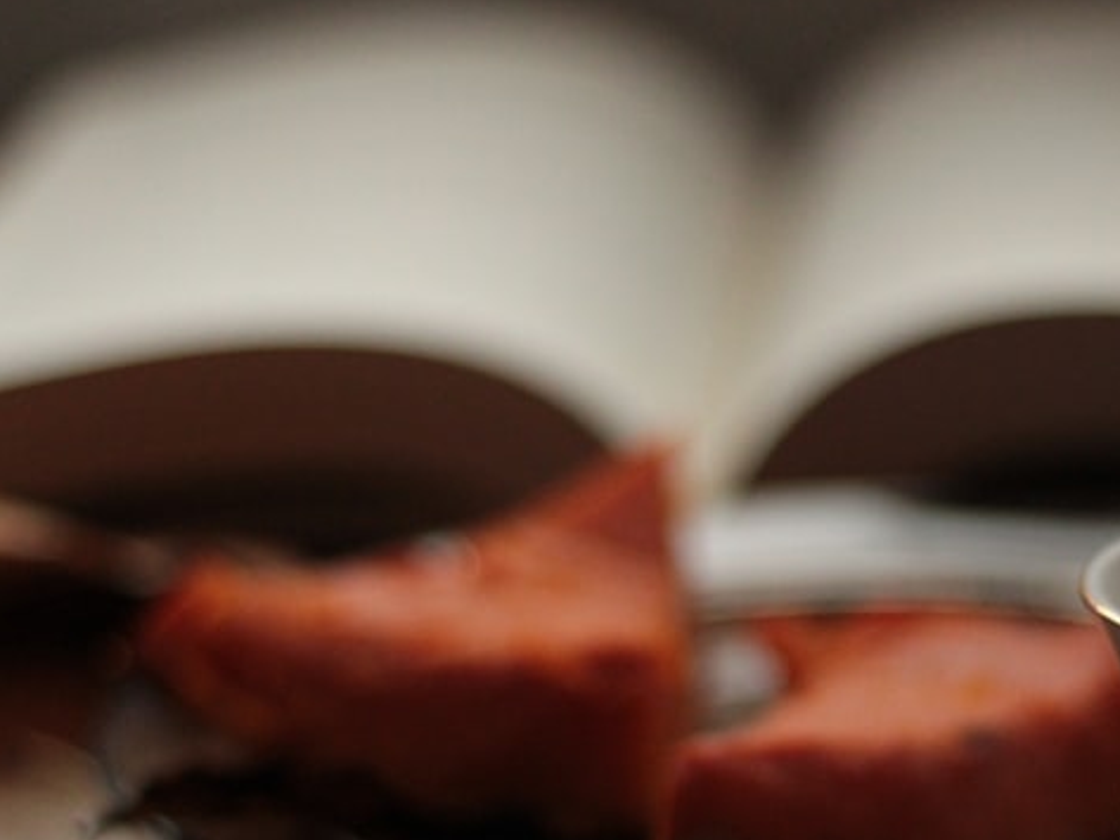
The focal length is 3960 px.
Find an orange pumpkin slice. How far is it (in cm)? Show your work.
Pixel: (460, 658)
Edges: (147, 668), (687, 649)
Size in the image = √((687 − 147)² + (668 − 649)²) = 540 px
Real size ≈ 6.9 cm
Depth = focal length × real size ÷ size in the image = 3960 × 6.9 ÷ 540 = 50.6 cm
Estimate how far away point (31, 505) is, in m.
0.623
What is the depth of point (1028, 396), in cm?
59.6
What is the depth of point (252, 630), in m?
0.512
